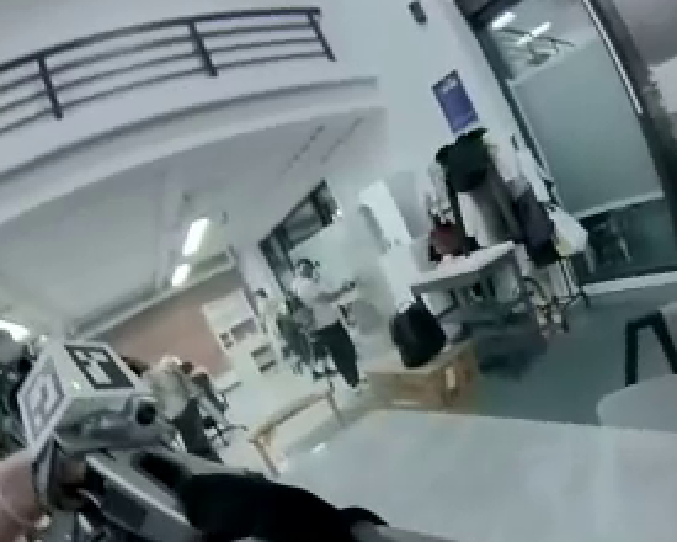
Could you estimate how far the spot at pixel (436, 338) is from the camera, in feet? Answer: 7.9 feet.
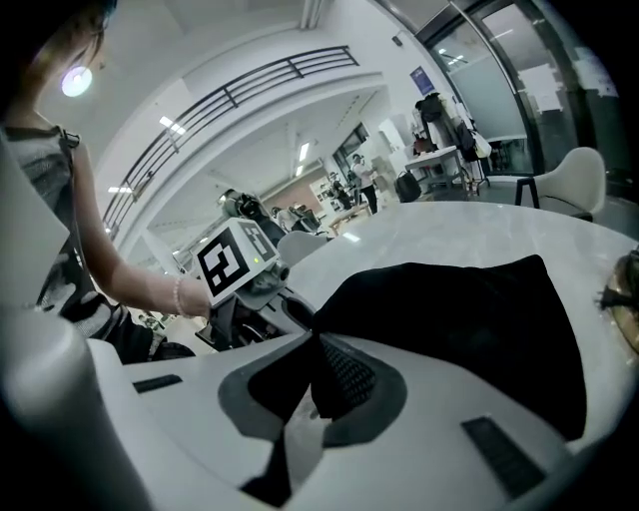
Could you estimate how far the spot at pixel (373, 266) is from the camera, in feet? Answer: 1.2 feet.
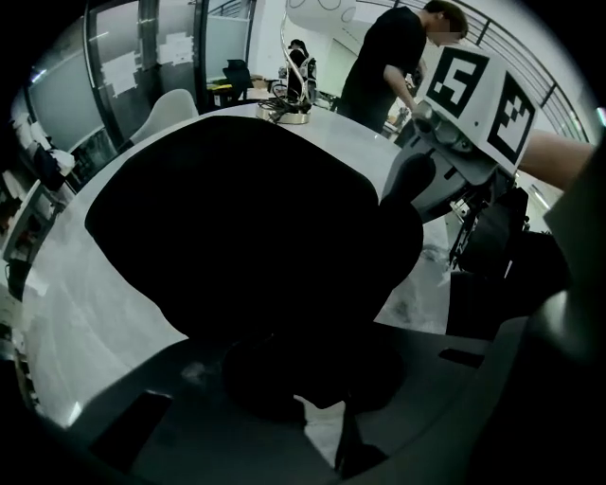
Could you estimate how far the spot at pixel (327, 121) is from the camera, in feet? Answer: 1.2 feet.
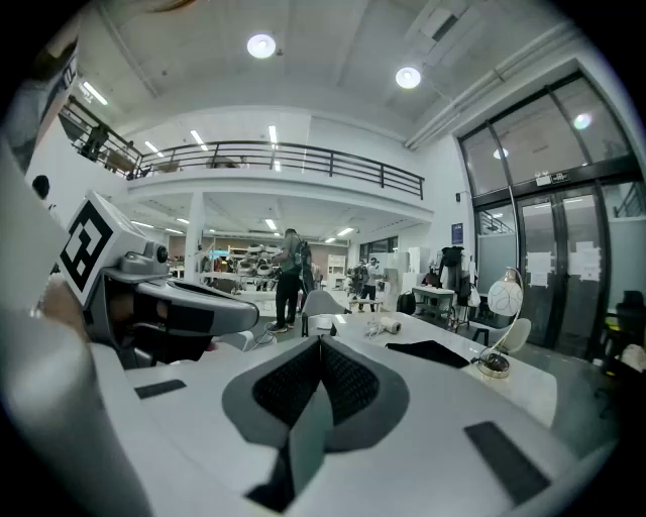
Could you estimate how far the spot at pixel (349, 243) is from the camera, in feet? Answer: 18.0 feet.
